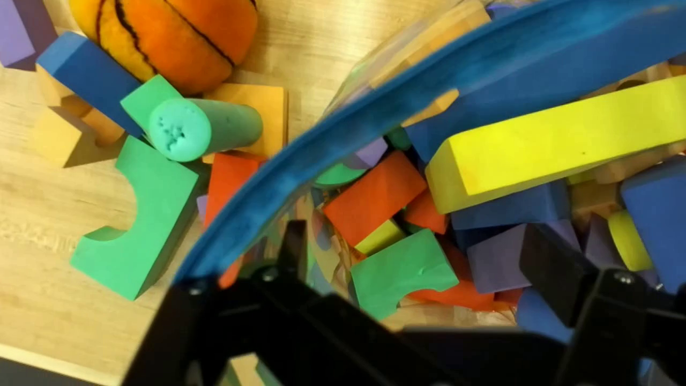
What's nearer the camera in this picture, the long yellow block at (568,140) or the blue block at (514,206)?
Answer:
long yellow block
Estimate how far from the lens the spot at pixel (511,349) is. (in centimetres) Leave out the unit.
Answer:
8.8
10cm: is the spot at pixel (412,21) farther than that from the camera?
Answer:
Yes.
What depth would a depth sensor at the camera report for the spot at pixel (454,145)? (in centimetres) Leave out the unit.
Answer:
22.3
